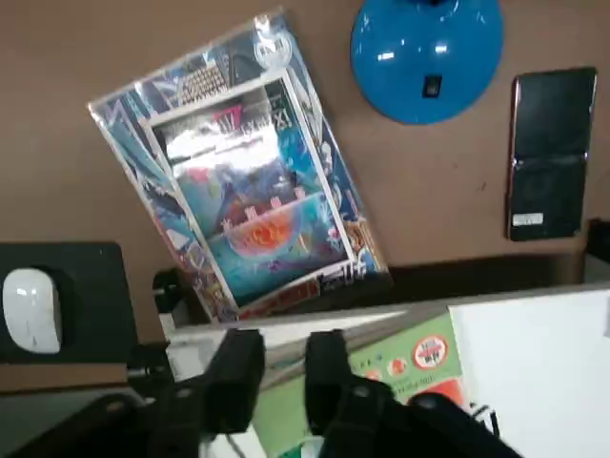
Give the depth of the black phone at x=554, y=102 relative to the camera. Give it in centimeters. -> Around 35cm.
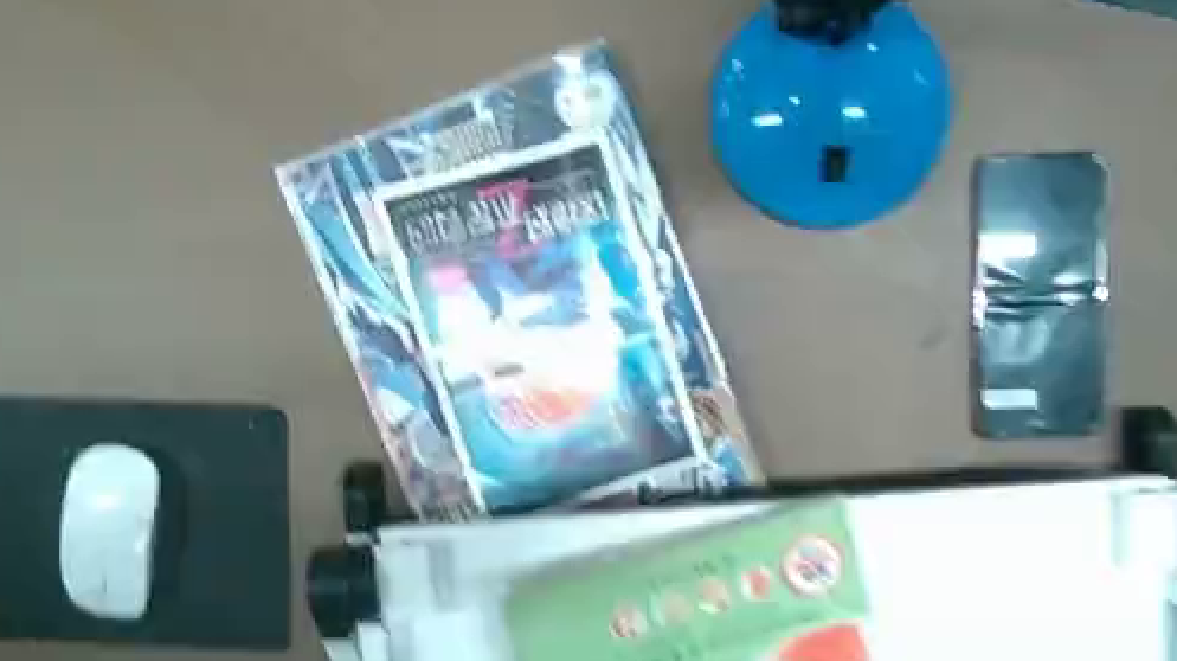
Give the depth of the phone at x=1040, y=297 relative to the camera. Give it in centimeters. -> Around 54cm.
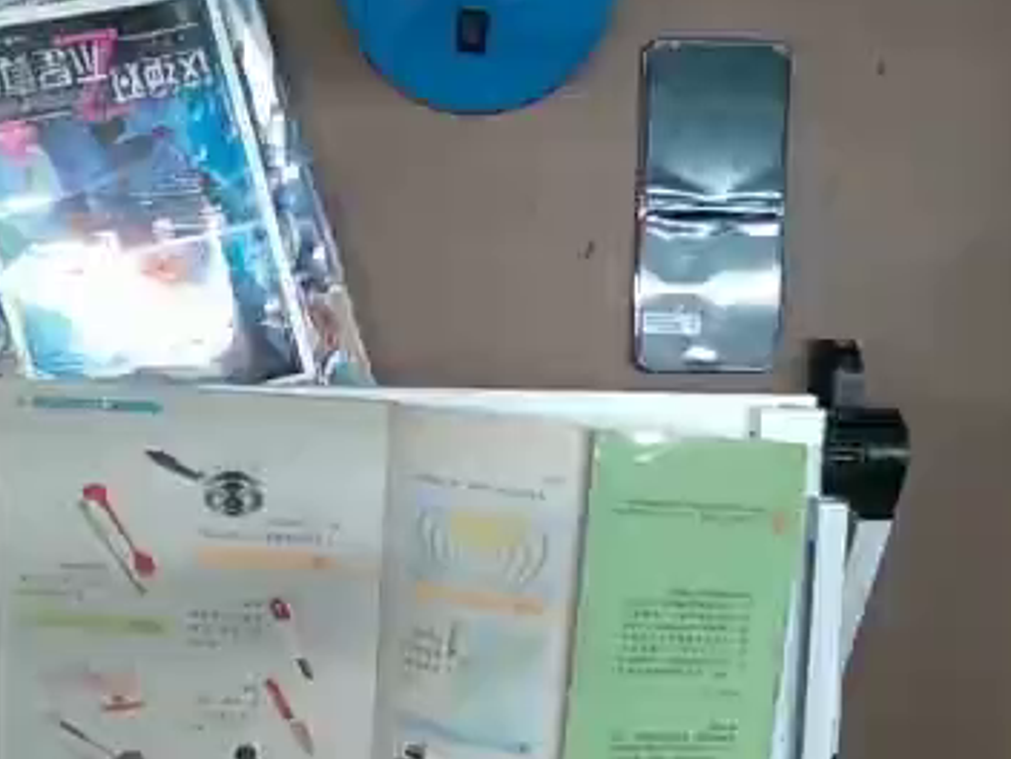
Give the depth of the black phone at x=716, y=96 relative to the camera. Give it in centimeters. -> Around 56cm.
